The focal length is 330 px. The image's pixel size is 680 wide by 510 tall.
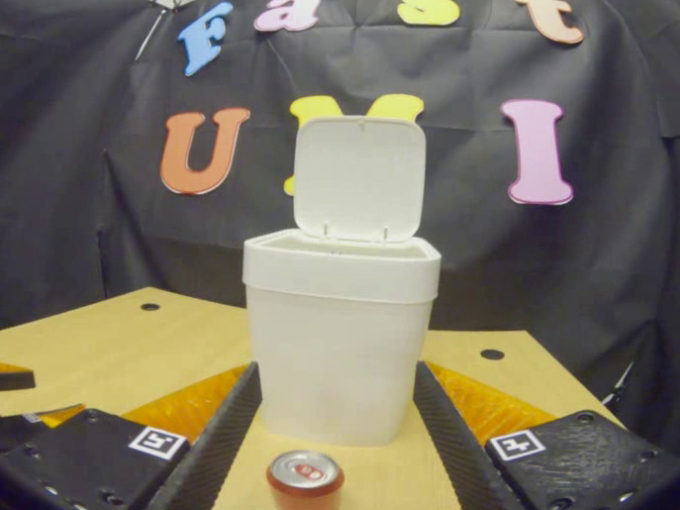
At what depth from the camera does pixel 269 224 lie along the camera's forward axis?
812 millimetres

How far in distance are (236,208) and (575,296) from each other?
0.943 m

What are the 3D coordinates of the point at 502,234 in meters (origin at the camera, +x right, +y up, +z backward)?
(0.376, 0.049, -0.667)

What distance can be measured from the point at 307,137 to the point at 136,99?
0.918 m

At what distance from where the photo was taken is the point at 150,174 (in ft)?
2.846

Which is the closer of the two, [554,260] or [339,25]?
[554,260]

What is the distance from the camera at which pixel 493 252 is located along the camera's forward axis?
68.0 centimetres

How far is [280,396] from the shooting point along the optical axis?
1.090 ft

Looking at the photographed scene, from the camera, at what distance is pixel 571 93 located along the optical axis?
0.546 metres

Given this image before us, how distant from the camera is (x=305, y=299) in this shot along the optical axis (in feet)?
0.973

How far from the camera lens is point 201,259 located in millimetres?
867

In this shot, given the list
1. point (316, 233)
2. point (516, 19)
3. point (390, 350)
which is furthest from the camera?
point (516, 19)

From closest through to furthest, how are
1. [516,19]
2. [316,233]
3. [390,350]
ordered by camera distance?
[390,350] < [316,233] < [516,19]

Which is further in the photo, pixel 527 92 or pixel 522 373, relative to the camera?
pixel 527 92

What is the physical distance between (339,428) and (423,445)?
0.127 metres

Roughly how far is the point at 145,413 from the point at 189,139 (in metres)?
0.977

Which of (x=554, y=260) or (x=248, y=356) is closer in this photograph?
(x=248, y=356)

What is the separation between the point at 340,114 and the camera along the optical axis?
74.0 cm

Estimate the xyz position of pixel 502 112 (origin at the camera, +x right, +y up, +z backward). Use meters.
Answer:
(0.401, 0.390, -0.631)

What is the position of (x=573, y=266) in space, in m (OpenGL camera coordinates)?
(0.576, -0.048, -0.629)

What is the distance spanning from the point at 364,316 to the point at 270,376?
0.139 meters

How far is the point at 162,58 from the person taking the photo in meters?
0.830

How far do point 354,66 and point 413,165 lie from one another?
0.533 meters
